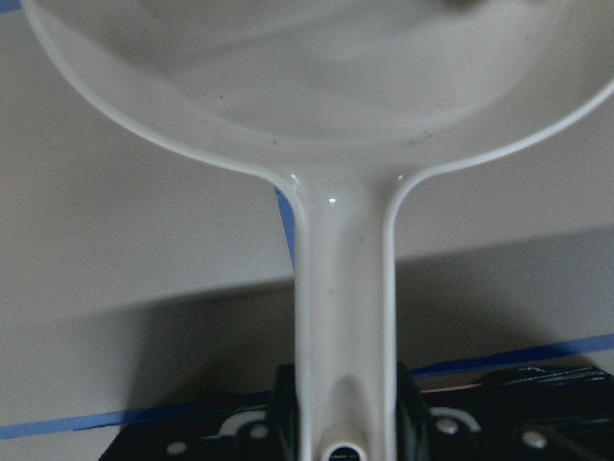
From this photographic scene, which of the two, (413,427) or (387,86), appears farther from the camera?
(387,86)

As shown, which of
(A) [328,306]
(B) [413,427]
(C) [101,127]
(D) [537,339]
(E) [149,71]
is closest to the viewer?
(B) [413,427]

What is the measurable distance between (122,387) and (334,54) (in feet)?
0.746

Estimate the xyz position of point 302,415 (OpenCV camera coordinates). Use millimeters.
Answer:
(-2, 58, 142)

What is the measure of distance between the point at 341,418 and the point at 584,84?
157 millimetres

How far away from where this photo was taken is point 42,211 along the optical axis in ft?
0.788

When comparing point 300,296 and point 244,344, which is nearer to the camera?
point 300,296

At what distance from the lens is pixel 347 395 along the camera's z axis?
14.2 centimetres

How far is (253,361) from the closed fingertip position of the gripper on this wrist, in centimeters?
11.3

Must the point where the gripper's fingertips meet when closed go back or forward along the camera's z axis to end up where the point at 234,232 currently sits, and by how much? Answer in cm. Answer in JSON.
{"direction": "forward", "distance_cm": 7.9}

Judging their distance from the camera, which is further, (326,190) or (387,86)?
(387,86)

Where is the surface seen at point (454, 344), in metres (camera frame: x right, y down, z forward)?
(0.083, 0.064, 0.253)

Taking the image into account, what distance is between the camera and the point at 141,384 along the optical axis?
0.889ft

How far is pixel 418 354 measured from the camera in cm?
25.6

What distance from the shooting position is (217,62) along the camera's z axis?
20.5 cm

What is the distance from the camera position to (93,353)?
0.266 meters

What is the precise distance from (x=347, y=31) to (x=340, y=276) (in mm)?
120

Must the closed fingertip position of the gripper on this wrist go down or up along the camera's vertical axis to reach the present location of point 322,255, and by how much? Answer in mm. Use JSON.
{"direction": "up", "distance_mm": 50}

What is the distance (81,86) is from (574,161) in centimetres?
22.2

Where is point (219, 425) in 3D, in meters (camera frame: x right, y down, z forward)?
(-0.051, 0.111, 0.254)

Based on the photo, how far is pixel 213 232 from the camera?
0.240 meters

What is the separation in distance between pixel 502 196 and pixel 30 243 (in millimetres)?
255

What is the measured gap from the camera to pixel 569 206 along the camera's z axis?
0.227 m

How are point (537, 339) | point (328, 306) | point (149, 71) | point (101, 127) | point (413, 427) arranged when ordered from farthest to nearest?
point (537, 339) → point (101, 127) → point (149, 71) → point (328, 306) → point (413, 427)

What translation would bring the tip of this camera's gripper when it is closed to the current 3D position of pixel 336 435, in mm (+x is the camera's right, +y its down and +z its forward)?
(-3, 6, -20)

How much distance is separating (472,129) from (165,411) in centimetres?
23.8

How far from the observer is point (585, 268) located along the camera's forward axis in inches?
9.31
